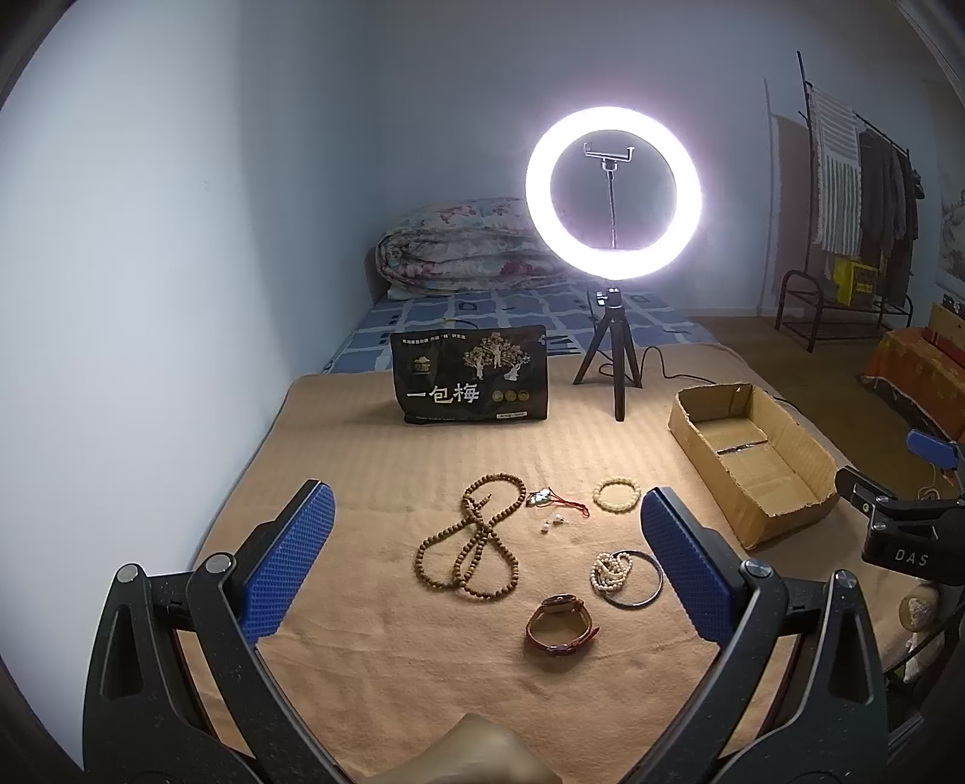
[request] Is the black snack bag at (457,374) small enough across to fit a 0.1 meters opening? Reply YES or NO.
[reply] NO.
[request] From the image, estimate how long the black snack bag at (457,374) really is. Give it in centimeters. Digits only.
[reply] 23.5
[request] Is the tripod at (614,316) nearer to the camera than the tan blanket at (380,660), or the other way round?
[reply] tan blanket
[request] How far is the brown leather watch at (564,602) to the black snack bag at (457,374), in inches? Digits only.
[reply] 14.5
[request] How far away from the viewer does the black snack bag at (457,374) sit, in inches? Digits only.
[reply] 22.4
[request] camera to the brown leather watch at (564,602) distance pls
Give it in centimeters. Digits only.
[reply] 28.9
